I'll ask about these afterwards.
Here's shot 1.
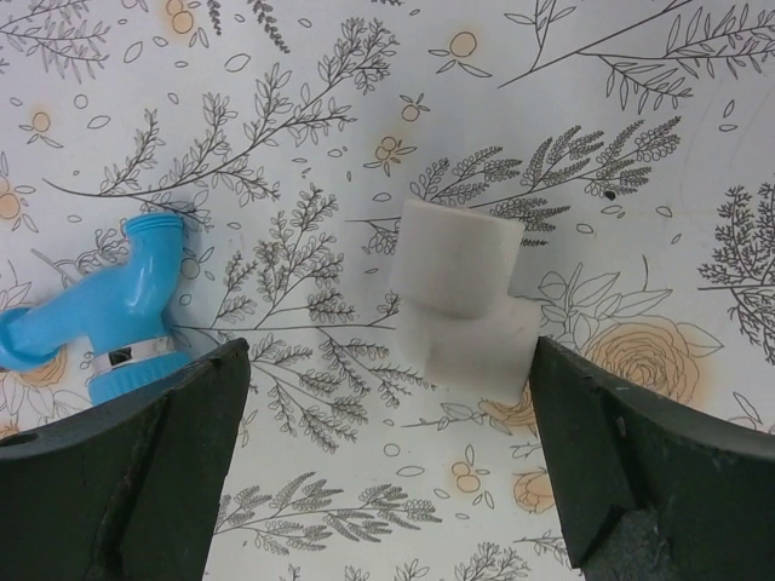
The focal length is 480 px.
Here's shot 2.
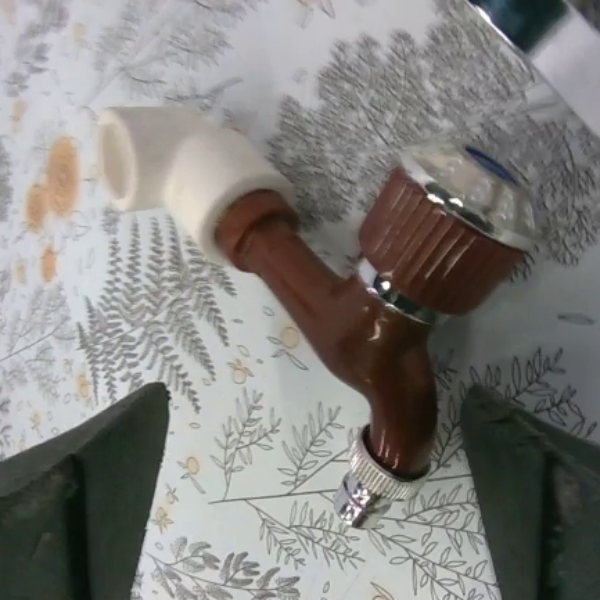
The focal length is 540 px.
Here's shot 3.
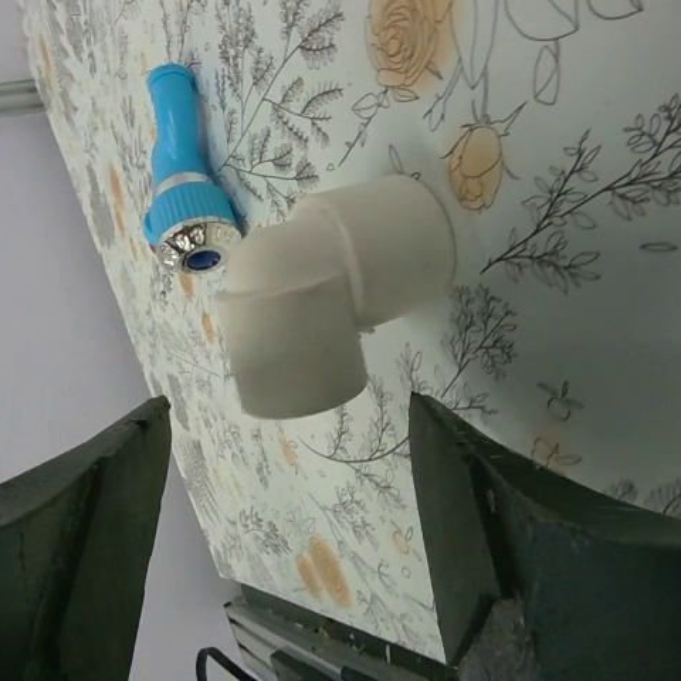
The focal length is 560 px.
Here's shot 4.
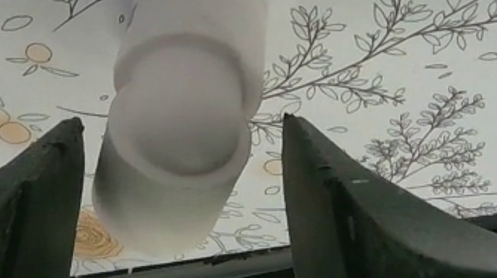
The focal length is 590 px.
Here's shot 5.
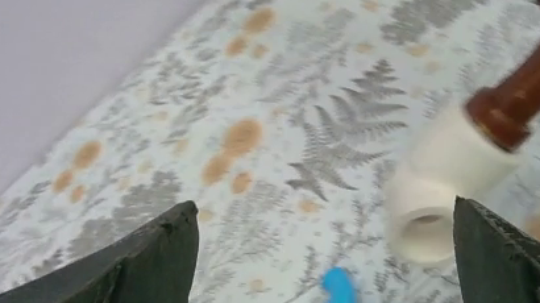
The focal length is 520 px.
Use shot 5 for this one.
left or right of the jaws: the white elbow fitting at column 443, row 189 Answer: right
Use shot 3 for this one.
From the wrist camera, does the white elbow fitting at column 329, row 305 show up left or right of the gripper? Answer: right
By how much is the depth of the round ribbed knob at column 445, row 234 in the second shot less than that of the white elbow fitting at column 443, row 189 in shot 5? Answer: 2.8 inches
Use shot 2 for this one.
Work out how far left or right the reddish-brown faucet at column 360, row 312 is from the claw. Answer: right 0.5 inches
